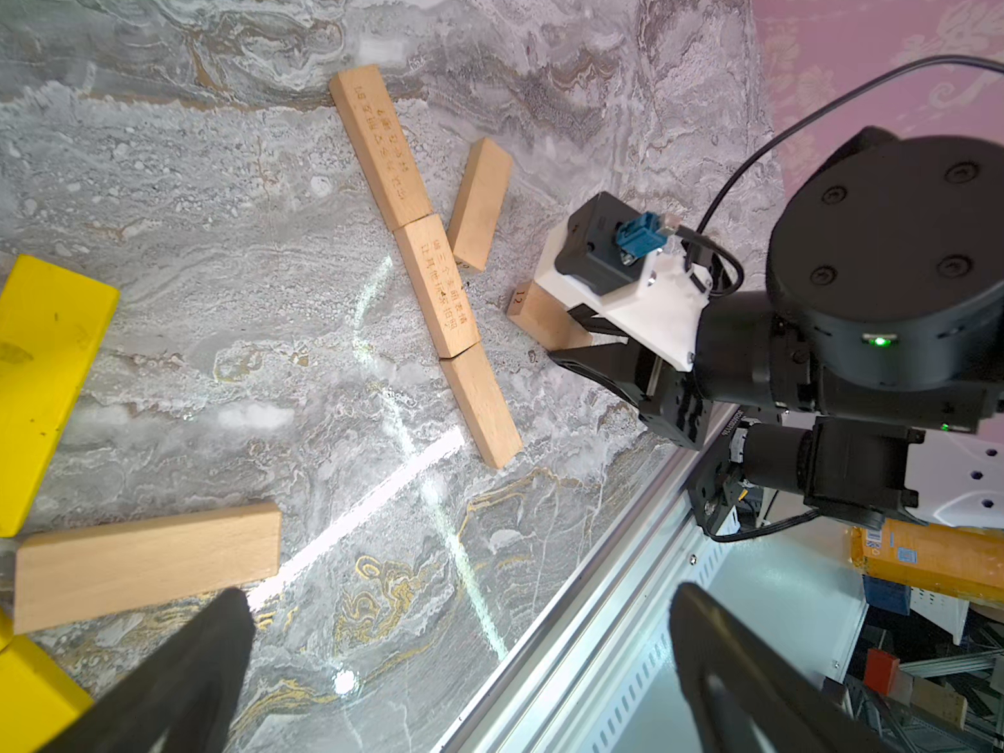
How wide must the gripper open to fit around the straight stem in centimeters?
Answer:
2.8
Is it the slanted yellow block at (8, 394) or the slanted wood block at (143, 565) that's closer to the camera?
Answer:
slanted yellow block
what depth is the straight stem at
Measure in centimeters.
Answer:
24.8
